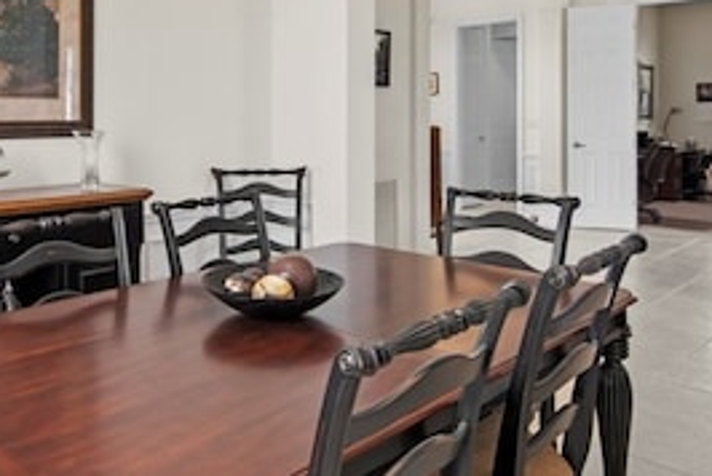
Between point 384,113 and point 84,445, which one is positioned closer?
point 84,445

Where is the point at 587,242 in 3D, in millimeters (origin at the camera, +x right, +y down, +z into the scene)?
(1995, -17, 7120)

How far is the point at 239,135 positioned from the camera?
398 cm

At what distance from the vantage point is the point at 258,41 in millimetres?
4029

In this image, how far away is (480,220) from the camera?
2.52 m

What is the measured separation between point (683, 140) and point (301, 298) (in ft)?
36.3

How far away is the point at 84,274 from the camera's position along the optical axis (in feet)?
8.85

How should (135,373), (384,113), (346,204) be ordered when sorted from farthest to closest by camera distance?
1. (384,113)
2. (346,204)
3. (135,373)

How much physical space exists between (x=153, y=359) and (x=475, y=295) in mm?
916

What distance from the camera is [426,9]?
5.21m

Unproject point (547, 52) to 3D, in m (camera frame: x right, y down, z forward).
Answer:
(1.82, -1.89, 7.52)

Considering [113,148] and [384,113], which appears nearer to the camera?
[113,148]

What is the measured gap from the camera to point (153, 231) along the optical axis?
3561mm

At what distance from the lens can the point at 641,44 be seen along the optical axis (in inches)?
427

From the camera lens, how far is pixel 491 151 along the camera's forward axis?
9.17m

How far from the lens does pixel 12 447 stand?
107 cm

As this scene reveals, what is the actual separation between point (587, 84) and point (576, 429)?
5983mm

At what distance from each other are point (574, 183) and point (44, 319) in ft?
21.6

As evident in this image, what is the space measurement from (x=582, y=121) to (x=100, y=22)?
17.7 ft

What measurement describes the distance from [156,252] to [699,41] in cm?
1009

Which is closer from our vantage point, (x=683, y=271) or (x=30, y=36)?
(x=30, y=36)

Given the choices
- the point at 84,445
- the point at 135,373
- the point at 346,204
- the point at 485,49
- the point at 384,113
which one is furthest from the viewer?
the point at 485,49

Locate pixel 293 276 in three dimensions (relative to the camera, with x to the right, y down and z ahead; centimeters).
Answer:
(-16, 8, 174)
